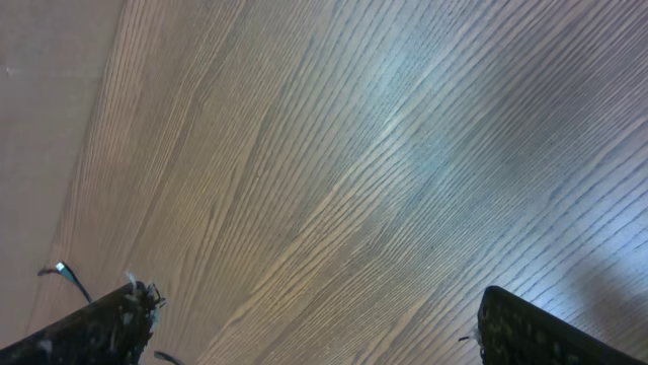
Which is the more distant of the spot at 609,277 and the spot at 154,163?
the spot at 154,163
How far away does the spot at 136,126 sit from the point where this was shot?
0.489 meters
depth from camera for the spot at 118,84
0.480 meters
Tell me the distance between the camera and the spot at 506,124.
0.309 meters
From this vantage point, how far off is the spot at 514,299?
0.081 meters
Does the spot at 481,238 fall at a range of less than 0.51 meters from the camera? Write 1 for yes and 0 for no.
1
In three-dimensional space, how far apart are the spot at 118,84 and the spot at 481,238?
0.527 meters
